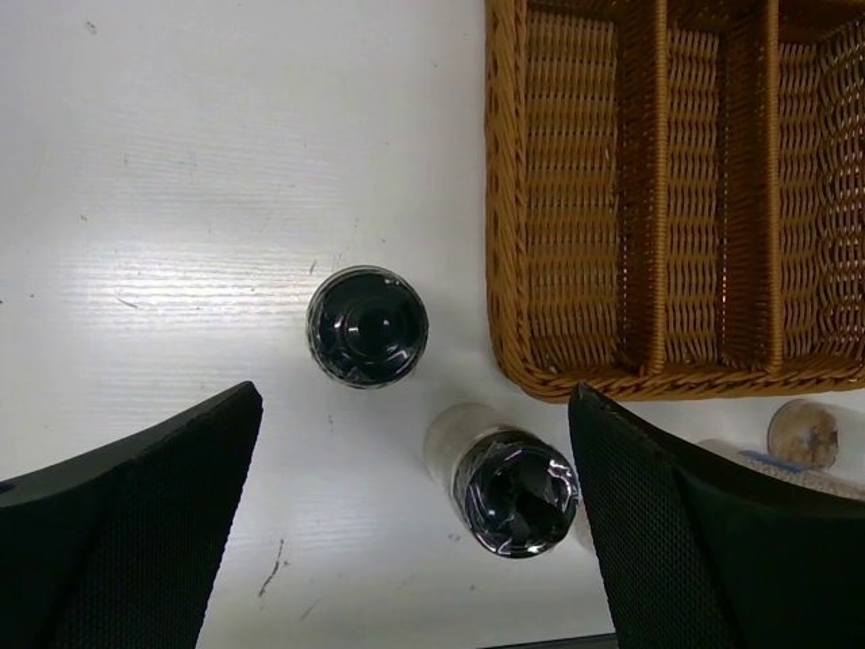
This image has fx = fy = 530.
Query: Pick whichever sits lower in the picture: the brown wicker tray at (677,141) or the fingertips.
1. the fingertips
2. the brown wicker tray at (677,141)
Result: 1
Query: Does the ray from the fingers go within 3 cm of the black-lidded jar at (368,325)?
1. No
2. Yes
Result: 1
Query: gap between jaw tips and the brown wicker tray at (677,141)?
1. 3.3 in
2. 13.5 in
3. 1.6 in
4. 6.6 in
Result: 2
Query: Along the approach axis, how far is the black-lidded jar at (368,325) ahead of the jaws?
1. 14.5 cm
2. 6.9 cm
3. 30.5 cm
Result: 2
